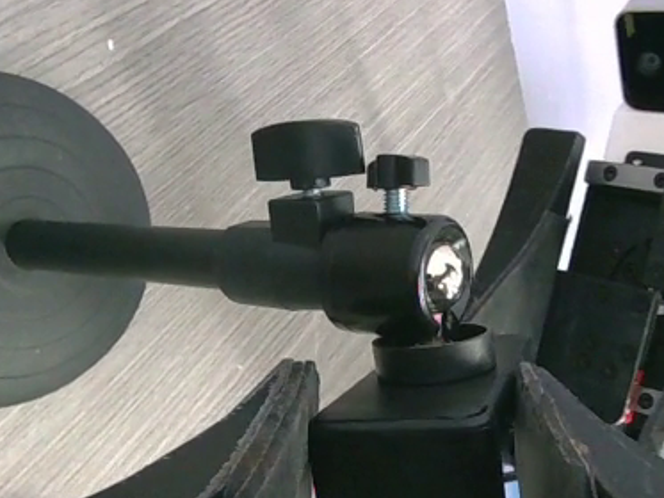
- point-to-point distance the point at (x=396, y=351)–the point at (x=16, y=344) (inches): 6.2
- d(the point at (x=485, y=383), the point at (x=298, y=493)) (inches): 1.7
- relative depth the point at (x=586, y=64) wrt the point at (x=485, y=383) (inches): 18.9
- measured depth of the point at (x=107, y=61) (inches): 11.3
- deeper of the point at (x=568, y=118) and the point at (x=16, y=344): point at (x=568, y=118)
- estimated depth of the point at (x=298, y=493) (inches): 4.7
